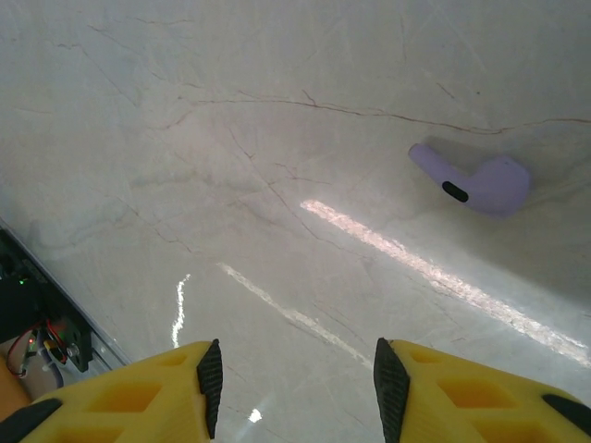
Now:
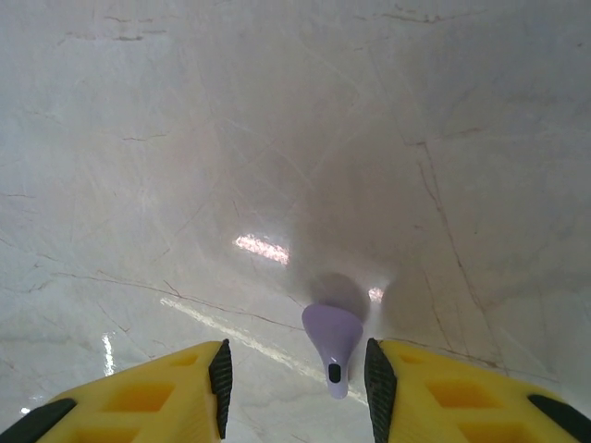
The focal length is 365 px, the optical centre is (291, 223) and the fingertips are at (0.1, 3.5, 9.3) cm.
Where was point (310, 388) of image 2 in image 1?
[436, 199]
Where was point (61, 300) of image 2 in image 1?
[195, 132]
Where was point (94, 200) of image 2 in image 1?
[250, 10]
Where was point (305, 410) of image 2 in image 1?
[426, 228]
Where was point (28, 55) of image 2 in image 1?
out of view
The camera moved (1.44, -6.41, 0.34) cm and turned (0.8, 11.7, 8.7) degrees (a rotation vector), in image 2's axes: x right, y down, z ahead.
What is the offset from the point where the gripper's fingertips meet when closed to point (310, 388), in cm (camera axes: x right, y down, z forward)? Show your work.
In image 1: (436, 199)
Lens distortion: small
With the camera's turn undone = (436, 199) rotated by (-0.8, -11.7, -8.7) degrees = (351, 190)
Parallax in y = 190 - 388 = -198 px
Pixels from centre = 190 - 223 = -33 px
Depth = (focal length · move down - pixels from centre · move ahead) / parallax = (365 · (-6.41) - (-33) · 0.34) / (-198) = (-2339.65 - (-11.22)) / (-198) = -2328.43 / (-198) = 11.8 cm
Right of the camera = (x - centre x) · depth / focal length = (310 - 291) · 11.8 / 365 = 0.6 cm
Down from the camera = (y - centre y) · depth / focal length = (388 - 223) · 11.8 / 365 = 5.3 cm
Offset = (right, down, depth) - fingertips = (0.6, 5.3, 11.8) - (0.1, 3.5, 9.3) = (0.5, 1.8, 2.5) cm
Would closing now pinch that exact spot? no
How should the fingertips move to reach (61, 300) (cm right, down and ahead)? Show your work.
In image 1: (195, 132)
Lens distortion: small
With the camera's turn undone = (195, 132) rotated by (-0.8, -11.7, -8.7) degrees = (96, 153)
Parallax in y = 153 - 300 = -147 px
Pixels from centre = 153 - 223 = -70 px
Depth = (focal length · move down - pixels from centre · move ahead) / parallax = (365 · (-6.41) - (-70) · 0.34) / (-147) = (-2339.65 - (-23.8)) / (-147) = -2315.85 / (-147) = 15.8 cm
Right of the camera ≈ -10.1 cm
Down from the camera ≈ 3.4 cm
Offset = (right, down, depth) - fingertips = (-10.1, 3.4, 15.8) - (0.1, 3.5, 9.3) = (-10.2, -0.1, 6.5) cm
Would closing now pinch that exact spot? no
